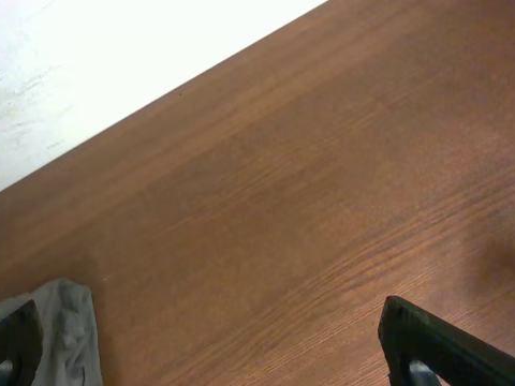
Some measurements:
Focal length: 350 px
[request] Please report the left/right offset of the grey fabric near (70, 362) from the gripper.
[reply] The left-right offset of the grey fabric near (70, 362) with respect to the end effector is 15.5 centimetres left.
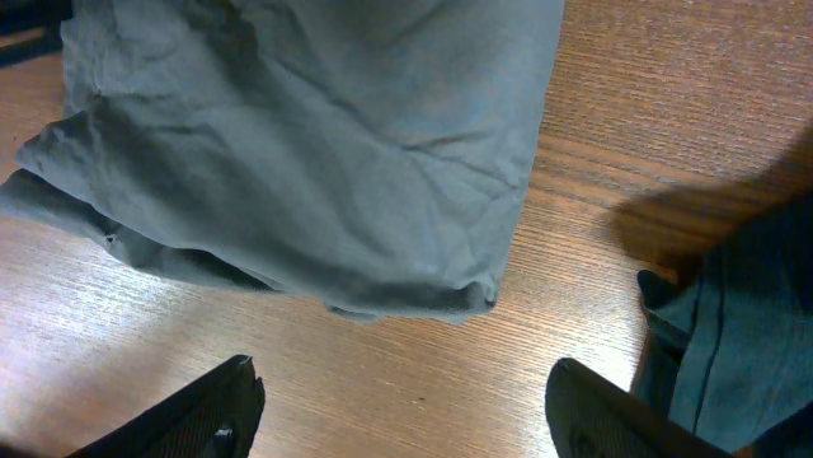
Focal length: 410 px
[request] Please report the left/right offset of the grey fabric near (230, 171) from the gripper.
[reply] The left-right offset of the grey fabric near (230, 171) with respect to the end effector is 9.5 centimetres left.
